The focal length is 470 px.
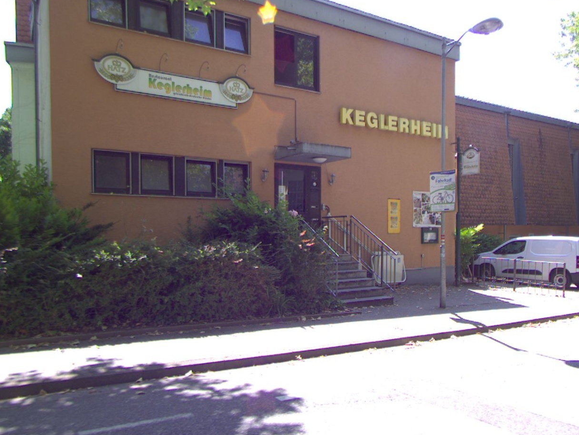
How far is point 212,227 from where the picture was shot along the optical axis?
33.0ft

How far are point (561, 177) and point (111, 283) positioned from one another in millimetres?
25251

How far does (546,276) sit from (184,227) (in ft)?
45.4

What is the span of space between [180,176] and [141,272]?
13.4 ft

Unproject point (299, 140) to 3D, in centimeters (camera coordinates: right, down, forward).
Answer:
(22, -172, 1110)

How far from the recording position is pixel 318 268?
29.9ft

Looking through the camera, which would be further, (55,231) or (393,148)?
(393,148)

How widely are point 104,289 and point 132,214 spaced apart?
359 cm

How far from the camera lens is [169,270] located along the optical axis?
7.68 metres

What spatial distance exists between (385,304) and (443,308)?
123 cm

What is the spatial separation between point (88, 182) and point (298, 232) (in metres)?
4.64

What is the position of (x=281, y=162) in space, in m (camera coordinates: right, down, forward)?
(-0.21, -1.37, 12.28)

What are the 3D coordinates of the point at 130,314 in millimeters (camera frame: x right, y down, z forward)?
(-2413, 1415, 6946)

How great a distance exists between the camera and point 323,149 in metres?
11.4

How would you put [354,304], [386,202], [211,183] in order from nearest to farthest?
1. [354,304]
2. [211,183]
3. [386,202]

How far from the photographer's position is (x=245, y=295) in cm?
798

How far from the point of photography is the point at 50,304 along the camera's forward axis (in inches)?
250

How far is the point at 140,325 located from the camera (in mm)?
6939

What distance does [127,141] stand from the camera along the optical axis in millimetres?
10118

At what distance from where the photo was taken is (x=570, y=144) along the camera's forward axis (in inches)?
1036

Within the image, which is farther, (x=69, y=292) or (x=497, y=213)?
(x=497, y=213)

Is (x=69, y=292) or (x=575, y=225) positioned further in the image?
(x=575, y=225)

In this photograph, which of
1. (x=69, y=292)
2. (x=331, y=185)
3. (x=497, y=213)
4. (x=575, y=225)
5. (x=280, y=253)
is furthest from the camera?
(x=575, y=225)
